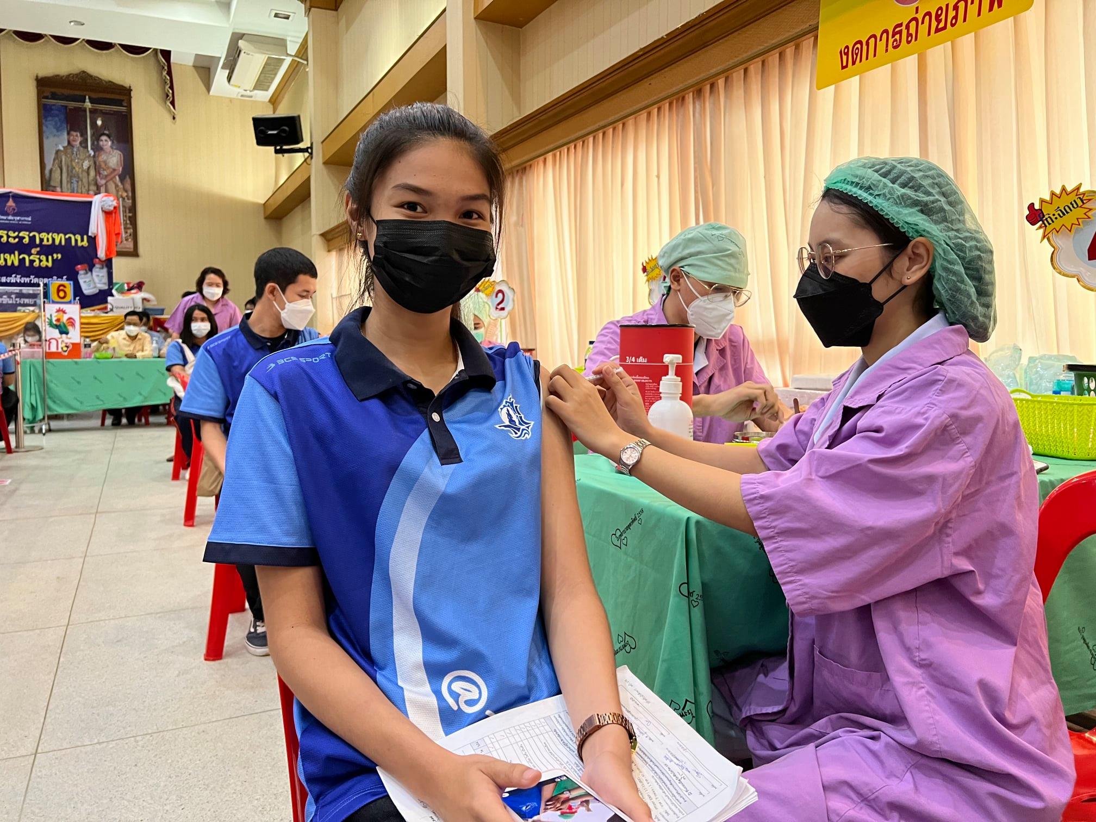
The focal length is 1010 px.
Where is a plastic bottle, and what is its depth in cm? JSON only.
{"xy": [672, 403], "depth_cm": 156.2}
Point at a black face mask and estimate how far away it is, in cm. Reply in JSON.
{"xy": [430, 262], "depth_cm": 121.3}
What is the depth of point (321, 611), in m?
1.127
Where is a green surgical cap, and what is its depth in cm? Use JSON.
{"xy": [935, 223], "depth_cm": 121.3}
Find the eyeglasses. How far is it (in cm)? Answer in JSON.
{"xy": [829, 256], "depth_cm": 129.3}
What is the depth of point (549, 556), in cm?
122.9
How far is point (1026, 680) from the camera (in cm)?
113.1
